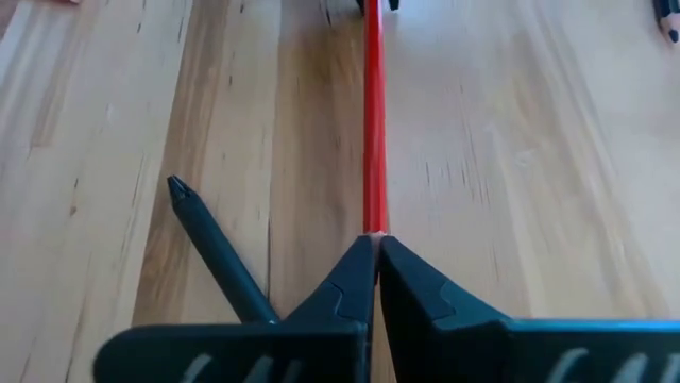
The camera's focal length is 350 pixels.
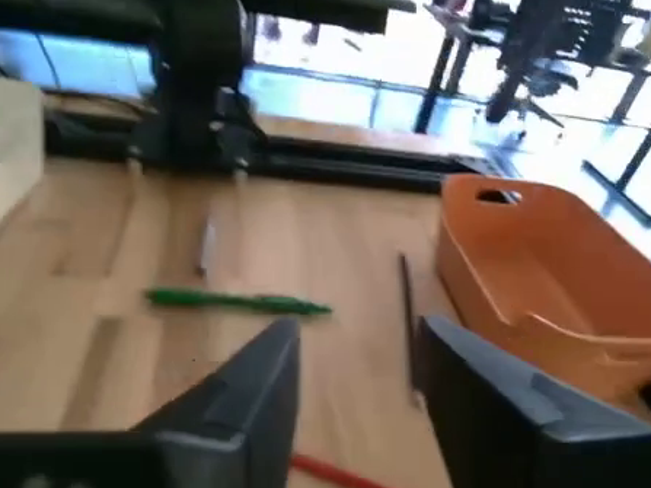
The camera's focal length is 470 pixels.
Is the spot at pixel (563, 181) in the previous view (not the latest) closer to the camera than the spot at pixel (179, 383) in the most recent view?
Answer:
yes
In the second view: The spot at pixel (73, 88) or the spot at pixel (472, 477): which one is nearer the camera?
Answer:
spot at pixel (472, 477)
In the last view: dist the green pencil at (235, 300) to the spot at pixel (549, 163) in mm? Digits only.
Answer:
3306
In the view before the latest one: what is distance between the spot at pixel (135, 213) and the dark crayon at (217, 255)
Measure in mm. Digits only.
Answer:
40
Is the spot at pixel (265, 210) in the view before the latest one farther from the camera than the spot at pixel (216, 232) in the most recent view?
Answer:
no
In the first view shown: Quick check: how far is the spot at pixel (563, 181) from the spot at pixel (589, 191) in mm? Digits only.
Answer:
10
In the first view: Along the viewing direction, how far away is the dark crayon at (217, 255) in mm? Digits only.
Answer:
114
